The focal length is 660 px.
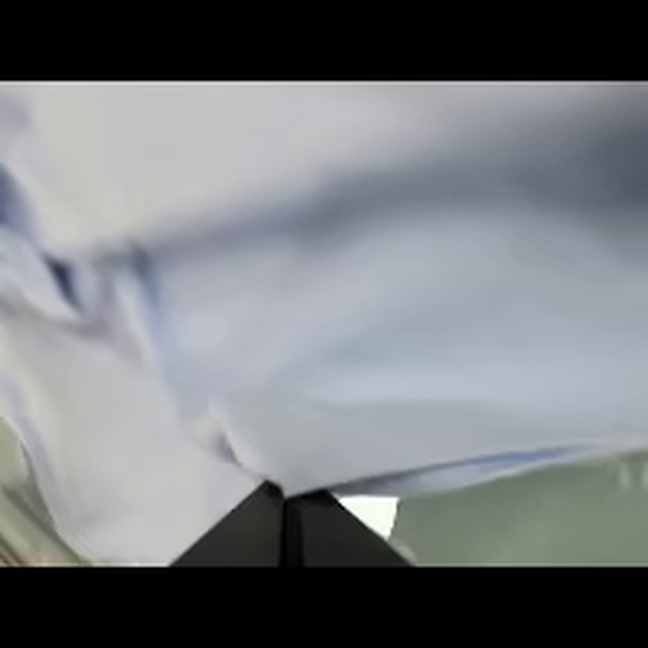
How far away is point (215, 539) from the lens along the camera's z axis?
142mm

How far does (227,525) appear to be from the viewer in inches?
6.01
